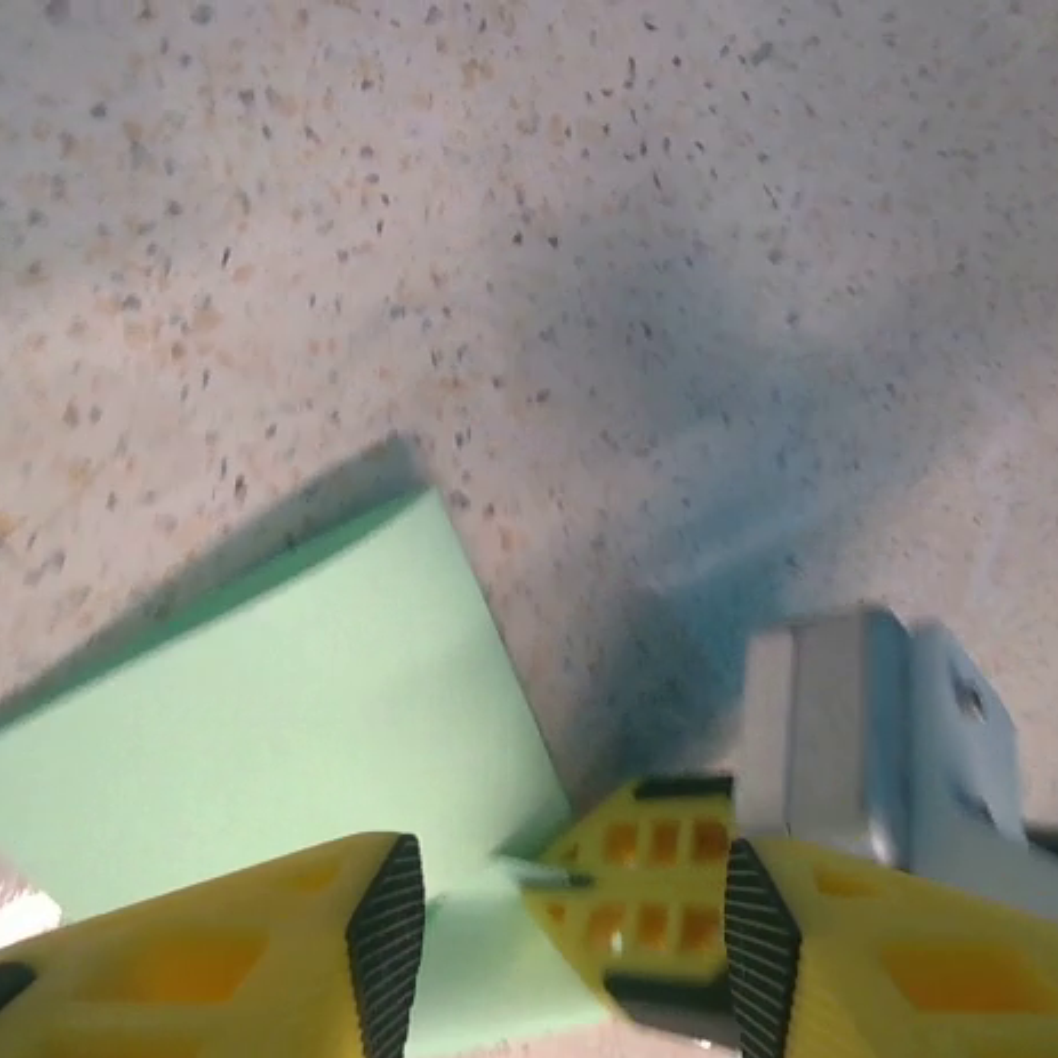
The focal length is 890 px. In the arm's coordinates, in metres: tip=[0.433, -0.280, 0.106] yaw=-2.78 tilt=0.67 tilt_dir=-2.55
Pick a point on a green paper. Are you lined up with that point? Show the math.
Green paper: at (337, 695)
Spot straight below the gripper: (275, 612)
Offset right in the image ≈ 0.009 m
Offset up in the image ≈ -0.019 m
Image right, in the arm's axes = (cos(yaw), sin(yaw)) = (cos(-2.78), sin(-2.78)) = (-0.935, -0.354)
Image up, in the arm's axes = (-sin(yaw), cos(yaw)) = (0.354, -0.935)
Move = offset right × image right + offset up × image up = 0.009 × (-0.935, -0.354) + (-0.019) × (0.354, -0.935) = (-0.015, 0.015) m
New position = tip + move = (0.433, -0.280) + (-0.015, 0.015) = (0.418, -0.265) m
Length of the move = √((-0.015)² + 0.015²) = 0.021 m
Lined up (within 0.02 m)? 0.021 ≥ 0.02, so no
